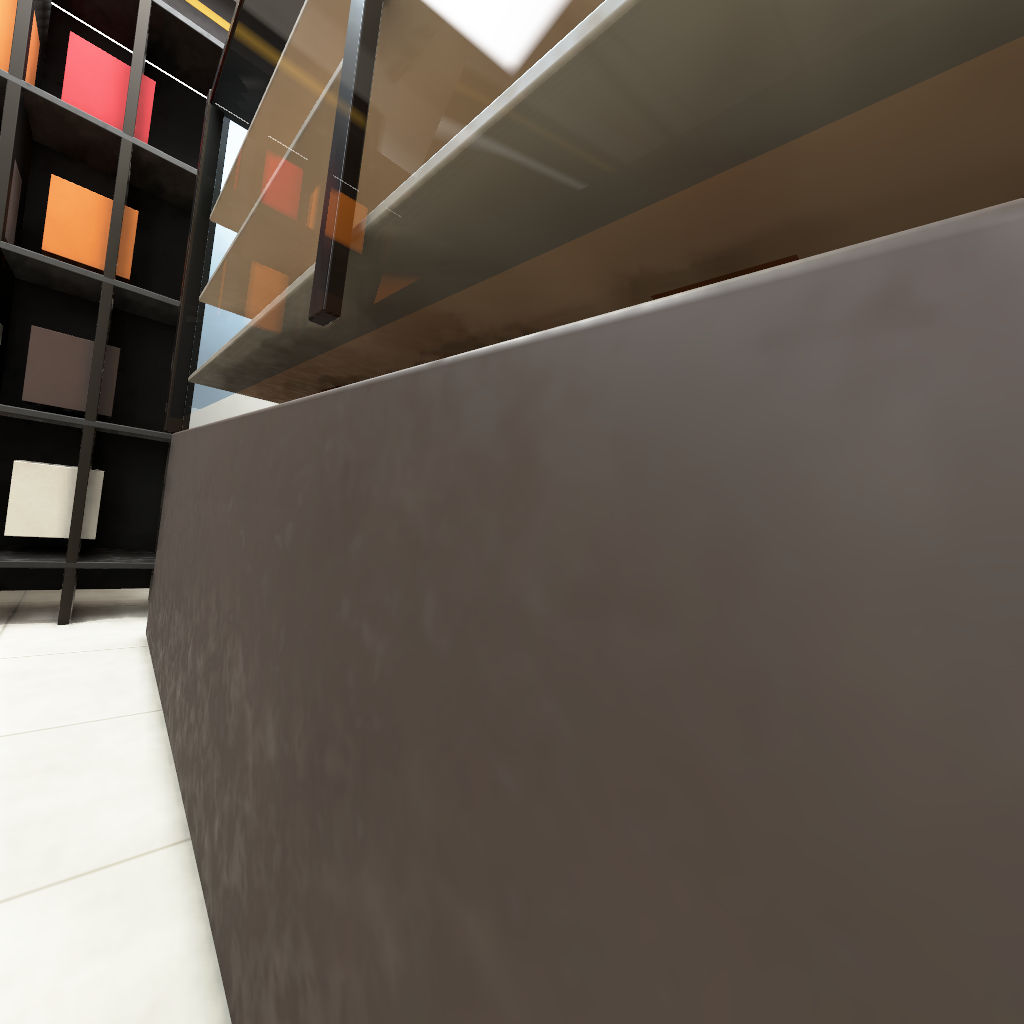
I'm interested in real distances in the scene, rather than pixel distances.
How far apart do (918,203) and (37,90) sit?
7.707ft

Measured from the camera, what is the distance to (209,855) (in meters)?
0.63

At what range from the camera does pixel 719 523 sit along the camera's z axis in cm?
15.9

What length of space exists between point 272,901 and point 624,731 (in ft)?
1.59

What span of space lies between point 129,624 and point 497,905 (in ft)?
6.60

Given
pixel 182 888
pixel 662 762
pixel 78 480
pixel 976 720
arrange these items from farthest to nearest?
pixel 78 480 → pixel 182 888 → pixel 662 762 → pixel 976 720

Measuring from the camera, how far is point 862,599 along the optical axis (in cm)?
12.8

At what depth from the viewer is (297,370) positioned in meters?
1.16

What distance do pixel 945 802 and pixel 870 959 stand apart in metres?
0.05

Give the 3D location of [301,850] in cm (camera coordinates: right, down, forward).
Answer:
(-19.0, 30.5, 39.9)

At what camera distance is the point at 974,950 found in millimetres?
106

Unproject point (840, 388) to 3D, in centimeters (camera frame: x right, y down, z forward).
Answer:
(10.1, -3.8, 13.6)

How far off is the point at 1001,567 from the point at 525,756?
0.19 metres

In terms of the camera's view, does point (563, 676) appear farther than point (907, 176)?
No

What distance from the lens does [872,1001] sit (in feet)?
0.39

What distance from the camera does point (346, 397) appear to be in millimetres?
424

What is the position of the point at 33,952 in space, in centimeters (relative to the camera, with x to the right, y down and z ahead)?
(-58.7, 54.0, 54.2)

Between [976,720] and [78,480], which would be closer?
[976,720]

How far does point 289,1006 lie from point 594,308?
0.79 m

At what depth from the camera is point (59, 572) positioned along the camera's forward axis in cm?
175.8

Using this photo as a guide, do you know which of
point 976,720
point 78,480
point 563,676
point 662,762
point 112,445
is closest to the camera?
point 976,720

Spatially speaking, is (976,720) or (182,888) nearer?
(976,720)

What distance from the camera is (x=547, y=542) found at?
0.22m
